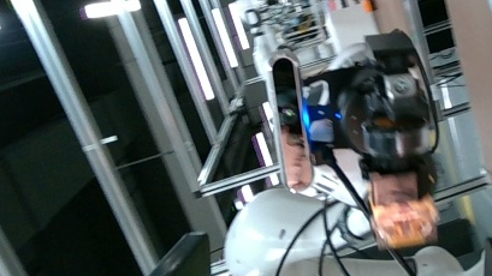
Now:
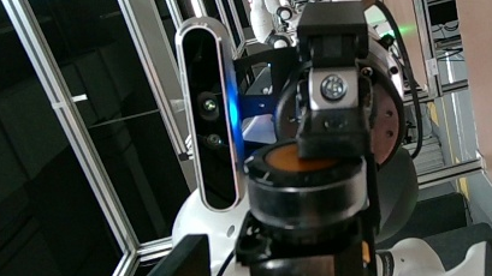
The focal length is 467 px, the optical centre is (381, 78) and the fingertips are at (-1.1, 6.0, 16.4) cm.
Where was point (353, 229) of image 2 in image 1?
[421, 162]
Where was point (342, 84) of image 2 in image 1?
[406, 82]
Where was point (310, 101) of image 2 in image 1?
[388, 93]
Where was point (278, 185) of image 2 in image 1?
[383, 132]
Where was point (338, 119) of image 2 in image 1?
[406, 103]
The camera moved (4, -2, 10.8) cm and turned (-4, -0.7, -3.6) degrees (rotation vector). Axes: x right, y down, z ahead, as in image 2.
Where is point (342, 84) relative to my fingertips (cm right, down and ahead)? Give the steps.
Match in image 1: (406, 82)
Lens distortion: small
With the camera's turn undone = (406, 82) rotated by (4, 0.7, 3.6) degrees = (412, 51)
Shift in x = 412 - 342 = 70 px
Pixels from centre = 412 - 381 = 31 px
Depth = (focal length * move right - pixels from centre * move ahead) / shift = (467 * 4 - 31 * 10.8) / 70 = (1868 - 334.8) / 70 = 1533.2 / 70 = 21.9 cm
Right of the camera = (x - centre x) * depth / focal length = (342 - 381) * 21.9 / 467 = -1.8 cm
Down from the camera = (y - centre y) * depth / focal length = (84 - 78) * 21.9 / 467 = 0.3 cm
From the fingertips = (right, down, depth) - fingertips = (-1.8, 0.3, 21.9) - (-1.1, 6.0, 16.4) = (-0.7, -5.7, 5.5) cm
Between the fingers? no
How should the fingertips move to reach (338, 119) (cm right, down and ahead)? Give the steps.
Match in image 1: (406, 103)
Lens distortion: small
With the camera's turn undone = (406, 103) rotated by (4, 0.7, 3.6) degrees = (411, 72)
Shift in x = 411 - 338 = 73 px
Pixels from centre = 411 - 381 = 30 px
Depth = (focal length * move right - pixels from centre * move ahead) / shift = (467 * 4 - 30 * 10.8) / 73 = (1868 - 324) / 73 = 1544 / 73 = 21.2 cm
Right of the camera = (x - centre x) * depth / focal length = (338 - 381) * 21.2 / 467 = -2.0 cm
Down from the camera = (y - centre y) * depth / focal length = (119 - 78) * 21.2 / 467 = 1.9 cm
From the fingertips = (right, down, depth) - fingertips = (-2.0, 1.9, 21.2) - (-1.1, 6.0, 16.4) = (-0.9, -4.1, 4.8) cm
Between the fingers? no
